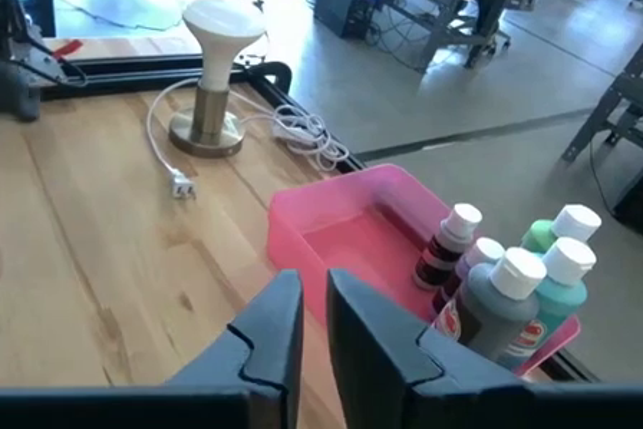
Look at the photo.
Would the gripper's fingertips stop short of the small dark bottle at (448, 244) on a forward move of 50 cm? no
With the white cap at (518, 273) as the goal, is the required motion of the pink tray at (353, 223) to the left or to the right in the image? right
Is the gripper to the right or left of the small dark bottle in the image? left
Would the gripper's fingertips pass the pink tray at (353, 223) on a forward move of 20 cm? no
